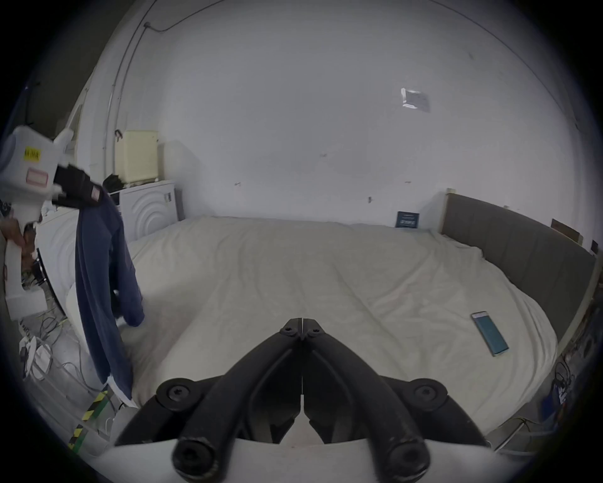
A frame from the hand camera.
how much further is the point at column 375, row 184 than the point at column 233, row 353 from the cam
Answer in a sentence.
The additional distance from the camera to the point at column 375, row 184, beyond the point at column 233, row 353, is 822 mm.
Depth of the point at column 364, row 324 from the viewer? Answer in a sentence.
From the lens, the point at column 364, row 324 is about 379 mm away.
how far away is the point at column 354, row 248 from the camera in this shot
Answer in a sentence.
The distance from the camera to the point at column 354, row 248 is 772 mm.
